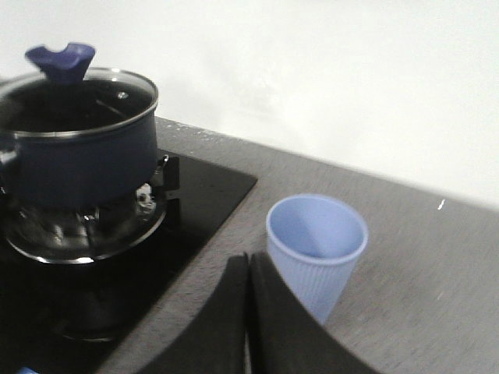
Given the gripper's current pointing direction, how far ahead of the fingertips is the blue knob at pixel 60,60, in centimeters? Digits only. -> 26.3
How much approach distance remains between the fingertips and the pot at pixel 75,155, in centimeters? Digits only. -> 21.4
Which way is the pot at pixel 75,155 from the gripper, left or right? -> left
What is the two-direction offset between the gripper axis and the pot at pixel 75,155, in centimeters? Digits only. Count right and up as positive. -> [-15.0, -2.6]
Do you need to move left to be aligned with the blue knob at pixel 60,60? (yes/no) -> yes
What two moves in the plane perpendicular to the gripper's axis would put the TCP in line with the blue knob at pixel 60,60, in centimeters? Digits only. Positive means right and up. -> [-17.3, 4.8]
